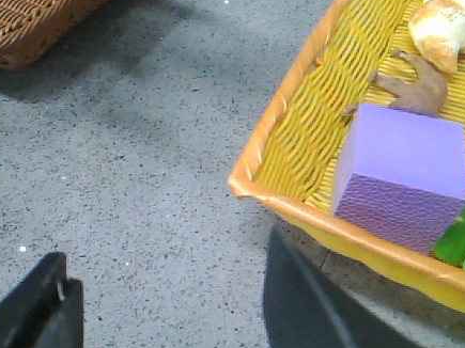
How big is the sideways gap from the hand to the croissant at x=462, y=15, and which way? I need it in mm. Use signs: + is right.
231
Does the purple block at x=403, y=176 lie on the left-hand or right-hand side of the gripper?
right
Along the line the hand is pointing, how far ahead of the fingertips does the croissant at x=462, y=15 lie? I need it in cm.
32.7
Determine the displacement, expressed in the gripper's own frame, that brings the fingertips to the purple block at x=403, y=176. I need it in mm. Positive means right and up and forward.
129, -48, 167
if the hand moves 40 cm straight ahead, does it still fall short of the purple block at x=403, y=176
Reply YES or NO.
NO.
